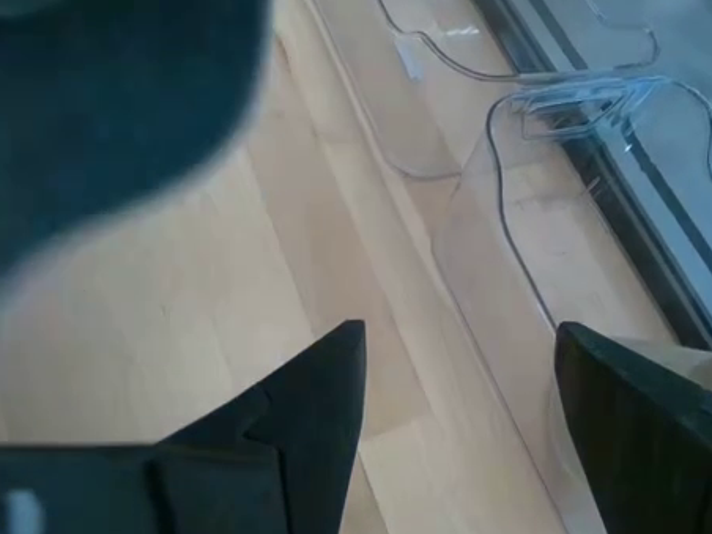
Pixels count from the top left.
Tell me the distance from the viewpoint to point (474, 218). Reply in plain English.
=> Maybe 342 mm.
Tell me the distance from the viewpoint to point (317, 320). Reply in plain English.
=> Maybe 287 mm.
Tell me the distance from the viewpoint to point (660, 393). Reply in plain English.
=> Maybe 69 mm.
Tell me the distance from the viewpoint to point (328, 92). Reply in plain English.
=> Maybe 362 mm.
Tell me the distance from the viewpoint to point (467, 265). Reply in plain English.
=> Maybe 324 mm.
